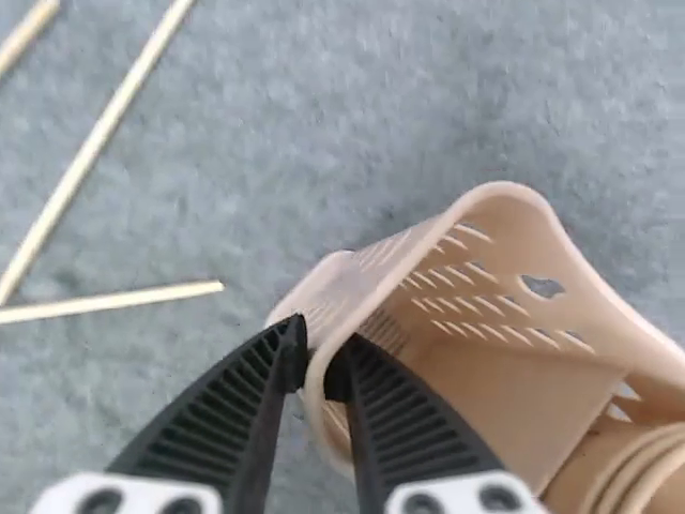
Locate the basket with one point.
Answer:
(471, 311)

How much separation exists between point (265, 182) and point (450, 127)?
0.11 m

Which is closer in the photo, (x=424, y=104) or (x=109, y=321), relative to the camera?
(x=109, y=321)

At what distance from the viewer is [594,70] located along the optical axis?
11.91 inches

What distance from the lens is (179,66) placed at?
252mm

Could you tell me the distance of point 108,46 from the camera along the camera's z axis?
9.68 inches

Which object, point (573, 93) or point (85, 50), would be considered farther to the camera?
point (573, 93)

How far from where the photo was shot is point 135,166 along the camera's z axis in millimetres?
245

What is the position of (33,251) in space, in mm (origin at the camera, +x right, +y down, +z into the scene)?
(-154, -3, 233)

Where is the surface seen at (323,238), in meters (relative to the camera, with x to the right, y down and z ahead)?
(-0.016, -0.011, 0.262)

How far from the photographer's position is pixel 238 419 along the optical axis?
0.10 m

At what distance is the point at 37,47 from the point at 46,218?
86mm

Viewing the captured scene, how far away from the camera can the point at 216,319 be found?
0.25 m

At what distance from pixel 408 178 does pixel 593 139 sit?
0.402 ft

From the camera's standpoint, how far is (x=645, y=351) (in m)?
0.14

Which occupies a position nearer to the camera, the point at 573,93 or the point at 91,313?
the point at 91,313

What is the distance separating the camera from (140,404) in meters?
0.24

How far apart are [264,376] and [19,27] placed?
0.785ft
